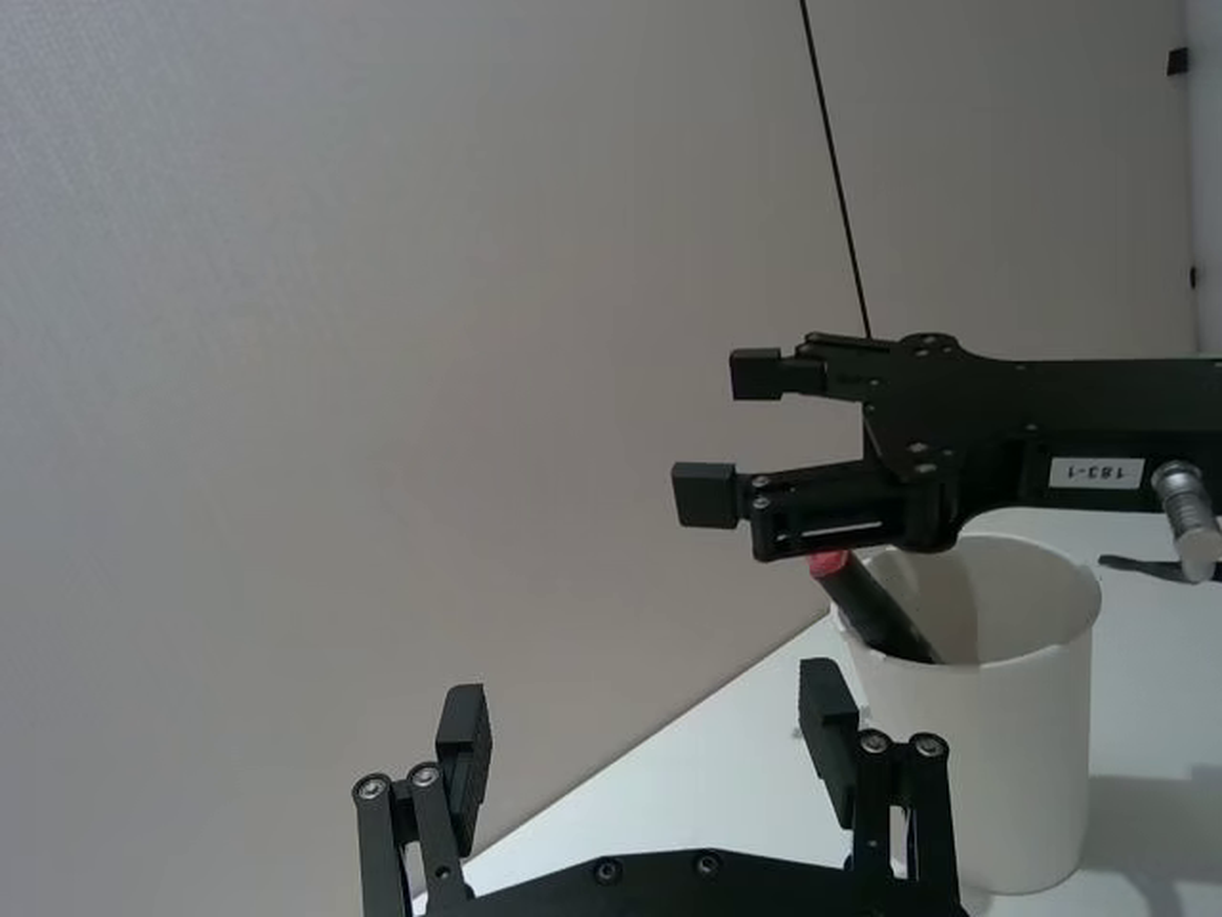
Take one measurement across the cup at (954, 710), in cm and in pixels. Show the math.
True size ≈ 7.4 cm
Edges: (869, 705), (1088, 720)
Size in the image = sqrt((1088 - 869)^2 + (720 - 705)^2) = 220 px
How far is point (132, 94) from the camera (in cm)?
27.0
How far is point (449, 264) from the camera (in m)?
0.334
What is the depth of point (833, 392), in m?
0.262
